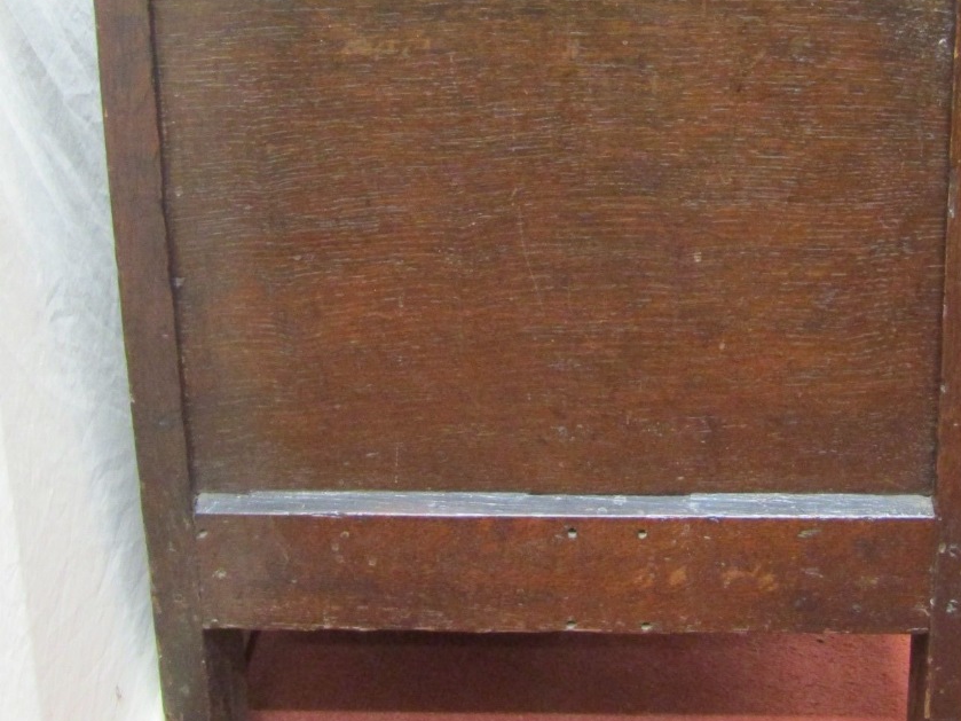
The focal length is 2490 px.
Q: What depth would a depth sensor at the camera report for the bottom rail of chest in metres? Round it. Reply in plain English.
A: Maybe 1.4 m.
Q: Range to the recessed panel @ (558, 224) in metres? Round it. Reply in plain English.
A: It's about 1.4 m away.
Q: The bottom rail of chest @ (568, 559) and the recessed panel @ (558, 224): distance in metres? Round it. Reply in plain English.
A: Approximately 0.2 m.
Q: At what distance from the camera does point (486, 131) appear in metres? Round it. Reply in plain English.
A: The camera is 1.4 m from point (486, 131).
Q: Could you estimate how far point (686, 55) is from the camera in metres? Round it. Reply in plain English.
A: 1.3 m from the camera.
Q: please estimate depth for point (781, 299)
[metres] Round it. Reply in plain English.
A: It's 1.4 m away.
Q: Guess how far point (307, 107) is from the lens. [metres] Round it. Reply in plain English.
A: 1.4 m from the camera.
